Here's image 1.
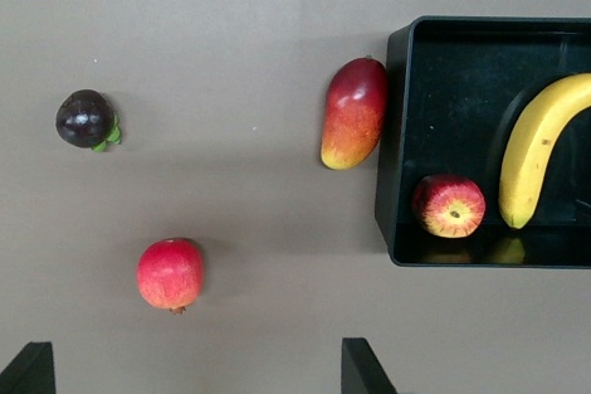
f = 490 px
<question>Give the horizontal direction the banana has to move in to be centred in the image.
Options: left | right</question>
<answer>left</answer>
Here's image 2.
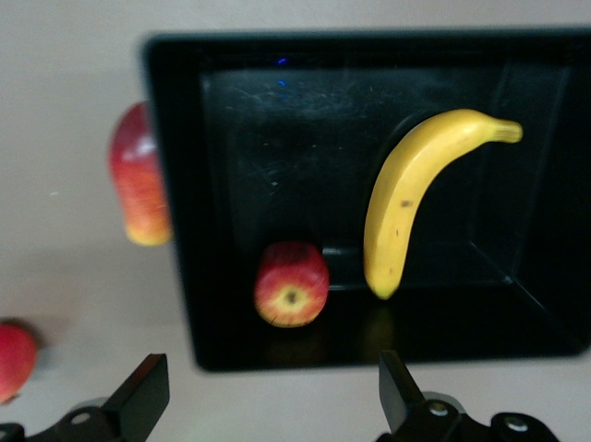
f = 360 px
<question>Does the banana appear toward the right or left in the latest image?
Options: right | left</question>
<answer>right</answer>
